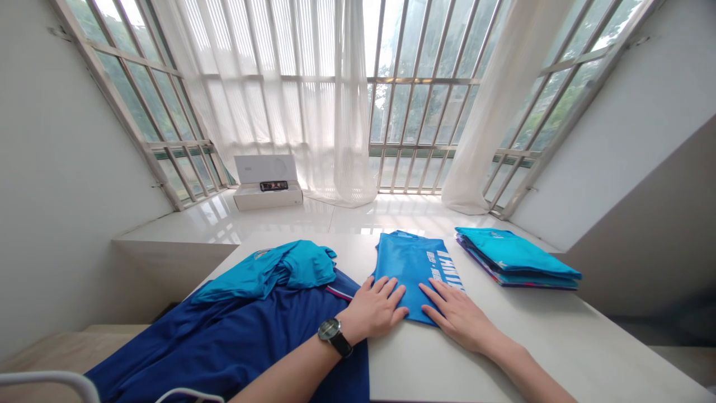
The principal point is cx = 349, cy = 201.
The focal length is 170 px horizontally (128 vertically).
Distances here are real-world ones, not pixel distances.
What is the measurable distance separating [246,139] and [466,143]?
128.5 cm

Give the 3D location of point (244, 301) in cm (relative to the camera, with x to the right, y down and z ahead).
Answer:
(-21.3, 27.1, 35.3)

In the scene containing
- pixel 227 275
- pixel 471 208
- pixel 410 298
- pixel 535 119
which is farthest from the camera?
pixel 471 208

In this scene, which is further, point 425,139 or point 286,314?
point 425,139

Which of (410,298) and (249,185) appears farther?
(249,185)

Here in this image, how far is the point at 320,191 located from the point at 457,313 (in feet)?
3.322

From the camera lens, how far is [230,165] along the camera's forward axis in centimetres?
117.5

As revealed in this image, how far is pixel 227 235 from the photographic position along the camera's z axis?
1.439m

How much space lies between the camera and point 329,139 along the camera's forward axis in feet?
3.332

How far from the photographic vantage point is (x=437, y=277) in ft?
1.486

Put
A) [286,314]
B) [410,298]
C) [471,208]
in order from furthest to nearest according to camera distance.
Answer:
[471,208] > [410,298] > [286,314]

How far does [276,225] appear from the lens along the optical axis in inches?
60.65

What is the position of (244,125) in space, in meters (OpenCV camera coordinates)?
(-0.612, -0.582, 1.012)

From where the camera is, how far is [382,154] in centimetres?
110.6

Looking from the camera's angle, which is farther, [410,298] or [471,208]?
[471,208]

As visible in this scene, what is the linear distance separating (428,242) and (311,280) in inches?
15.91

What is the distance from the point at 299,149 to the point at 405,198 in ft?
2.782

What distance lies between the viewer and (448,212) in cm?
102.5

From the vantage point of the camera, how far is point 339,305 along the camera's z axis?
0.371 metres

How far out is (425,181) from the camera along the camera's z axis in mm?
1231

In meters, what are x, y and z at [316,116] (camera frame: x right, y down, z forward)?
(-0.176, -0.611, 0.948)

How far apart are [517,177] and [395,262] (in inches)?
34.28

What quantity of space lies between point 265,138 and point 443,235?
1203 mm
